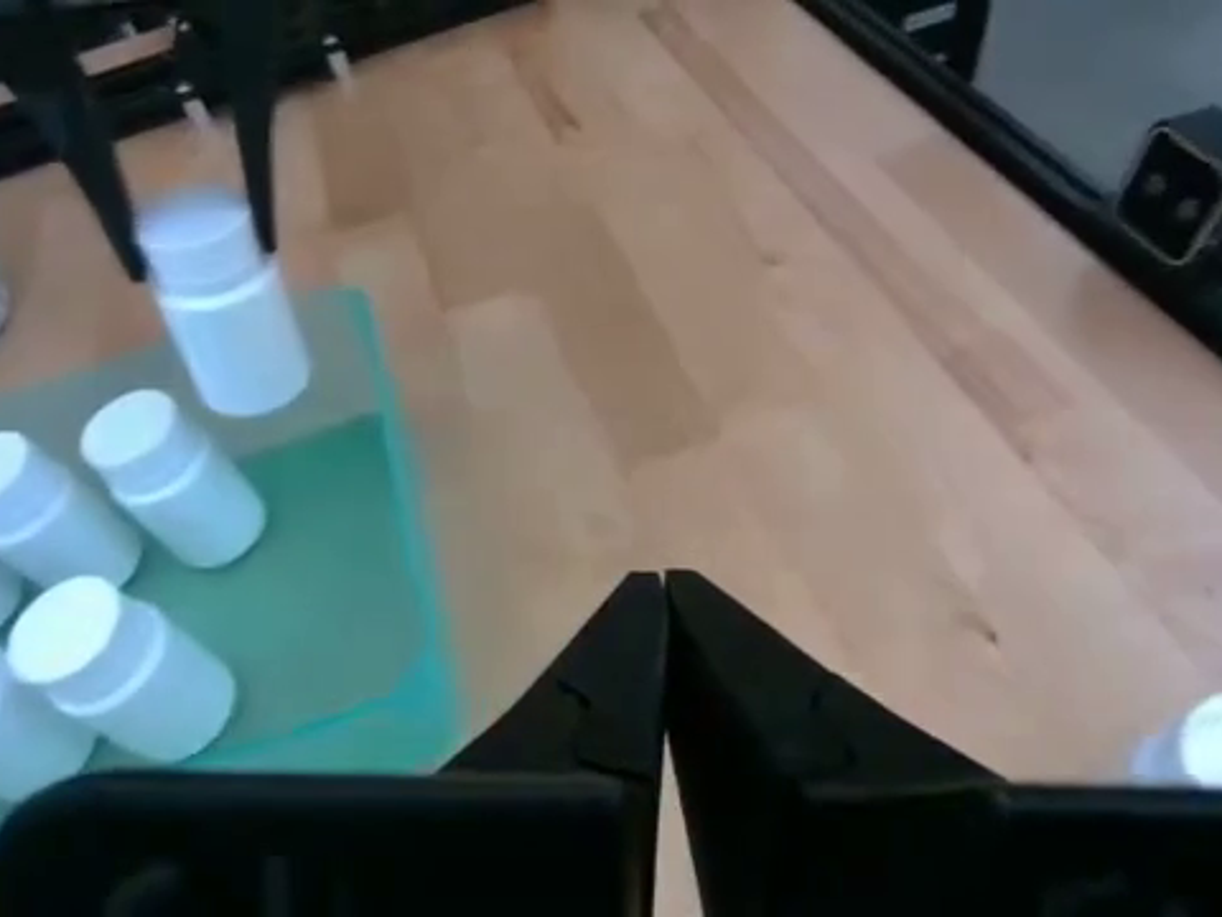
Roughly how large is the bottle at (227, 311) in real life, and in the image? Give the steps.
True size ≈ 7.6 cm
Opposite edges: (184, 191), (264, 412)
Size in the image = √((264 − 184)² + (412 − 191)²) = 235 px
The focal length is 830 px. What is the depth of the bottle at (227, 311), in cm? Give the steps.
Depth = focal length × true size ÷ size in the image = 830 × 7.6 ÷ 235 = 26.8 cm
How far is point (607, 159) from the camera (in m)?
0.47
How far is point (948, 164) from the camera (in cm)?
41.5
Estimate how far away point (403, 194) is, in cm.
48.2
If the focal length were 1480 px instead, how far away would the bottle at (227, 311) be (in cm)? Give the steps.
Depth = focal length × true size ÷ size in the image = 1480 × 7.6 ÷ 235 = 47.9 cm
